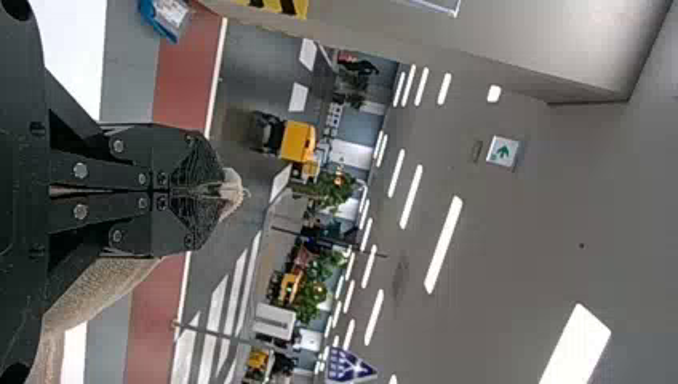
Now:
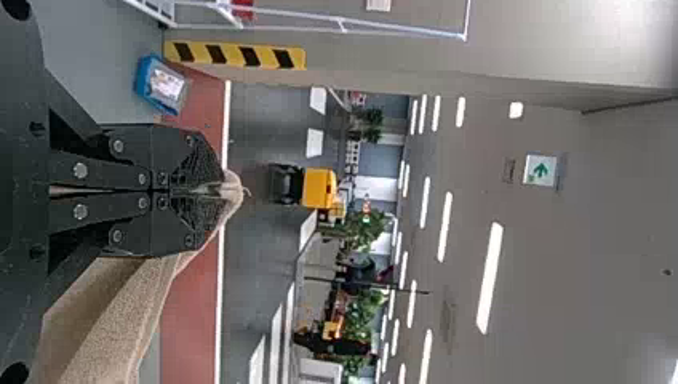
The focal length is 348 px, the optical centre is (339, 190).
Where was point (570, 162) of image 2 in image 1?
[529, 146]
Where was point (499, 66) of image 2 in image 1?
[482, 47]
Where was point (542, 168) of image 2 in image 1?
[505, 150]
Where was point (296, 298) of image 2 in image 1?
[261, 245]
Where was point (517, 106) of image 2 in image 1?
[495, 90]
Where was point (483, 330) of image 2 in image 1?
[429, 291]
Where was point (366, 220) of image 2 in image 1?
[338, 182]
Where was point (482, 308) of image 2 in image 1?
[431, 271]
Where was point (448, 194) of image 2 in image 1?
[419, 166]
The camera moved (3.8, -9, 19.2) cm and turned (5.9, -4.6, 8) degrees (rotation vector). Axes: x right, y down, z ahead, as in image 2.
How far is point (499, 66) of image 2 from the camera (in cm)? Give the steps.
In image 1: (482, 47)
Lens distortion: small
Corrected for the turn = (482, 47) rotated by (-5.9, 4.6, -8) degrees = (490, 63)
Parallax in x = 490 − 499 = -9 px, too small to triangulate
Depth ≈ 171.8 cm
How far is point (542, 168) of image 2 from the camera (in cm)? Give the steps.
In image 1: (505, 150)
Lens distortion: small
Corrected for the turn = (505, 150) rotated by (-5.9, 4.6, -8) degrees = (534, 160)
Parallax in x = 534 − 542 = -8 px, too small to triangulate
Depth ≈ 264.9 cm
